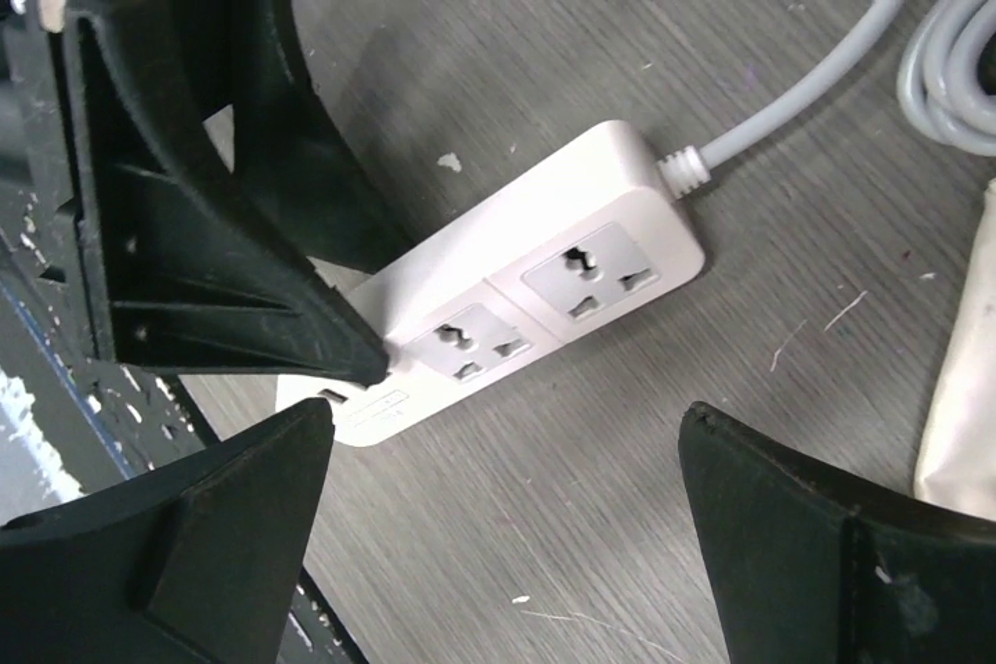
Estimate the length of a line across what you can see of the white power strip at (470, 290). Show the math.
True size ≈ 5.7 cm
Opposite edges: (439, 231), (513, 372)
Size in pixels = sqrt((513 - 439)^2 + (372 - 231)^2) = 159 px
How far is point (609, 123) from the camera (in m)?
0.174
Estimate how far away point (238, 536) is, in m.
0.101
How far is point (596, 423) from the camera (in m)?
0.231
